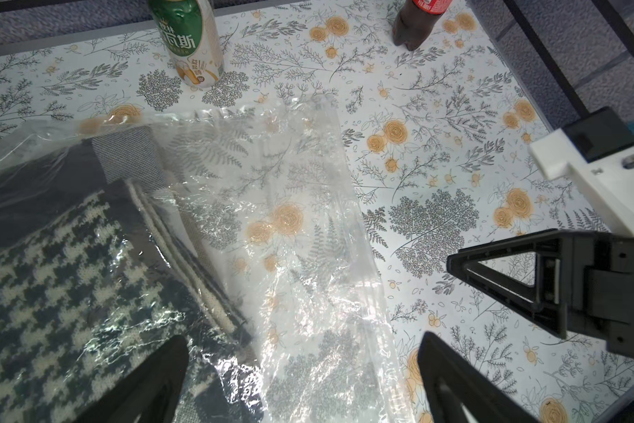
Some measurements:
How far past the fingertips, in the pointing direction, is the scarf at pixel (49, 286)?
The scarf at pixel (49, 286): 2.8 inches.
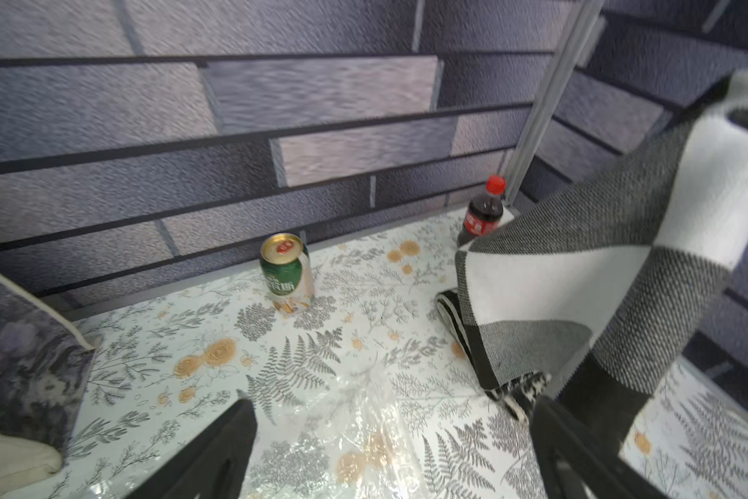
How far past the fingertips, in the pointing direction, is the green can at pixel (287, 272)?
The green can at pixel (287, 272): 10.4 inches.
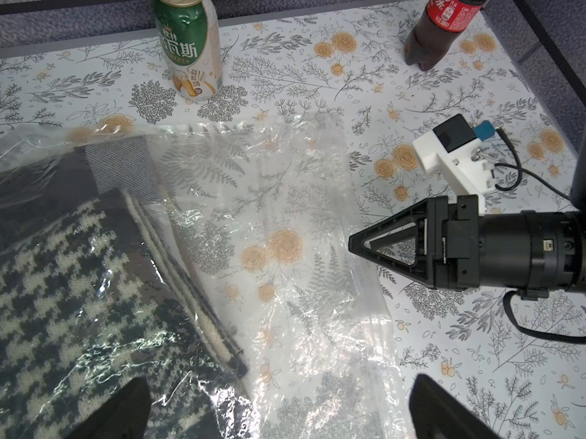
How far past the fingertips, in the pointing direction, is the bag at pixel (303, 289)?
The bag at pixel (303, 289): 7.4 inches.
